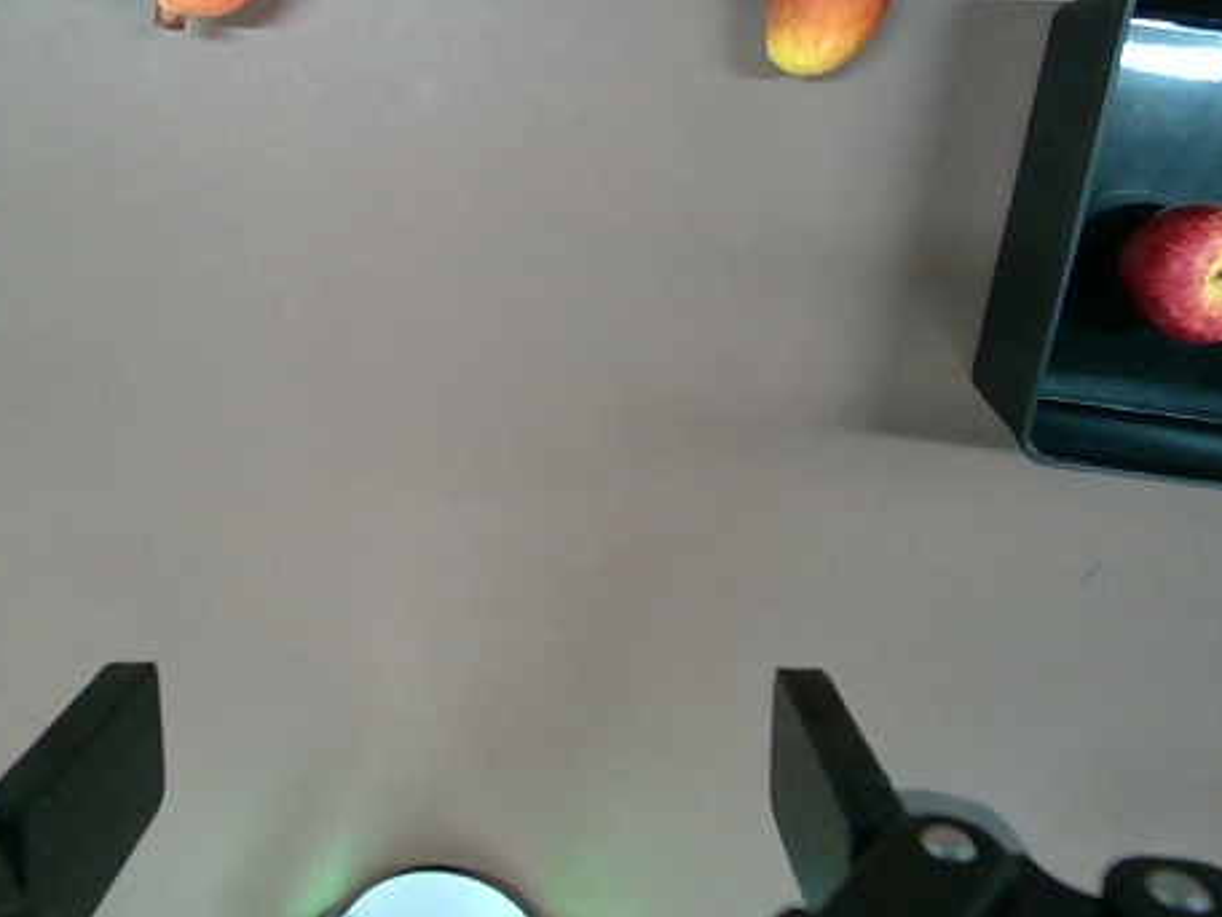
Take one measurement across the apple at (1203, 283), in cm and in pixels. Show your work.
Actual size ≈ 7.2 cm
Opposite edges: (1203, 205), (1203, 344)
Size in pixels = 344 − 205 = 139 px
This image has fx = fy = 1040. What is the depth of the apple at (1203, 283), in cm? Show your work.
Distance = focal length × actual size / size in pixels = 1040 × 7.2 / 139 = 53.9 cm
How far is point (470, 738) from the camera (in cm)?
68.4
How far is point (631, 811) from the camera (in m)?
0.689
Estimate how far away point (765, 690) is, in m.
0.663
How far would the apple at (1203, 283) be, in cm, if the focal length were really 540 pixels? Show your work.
Distance = focal length × actual size / size in pixels = 540 × 7.2 / 139 = 28.0 cm
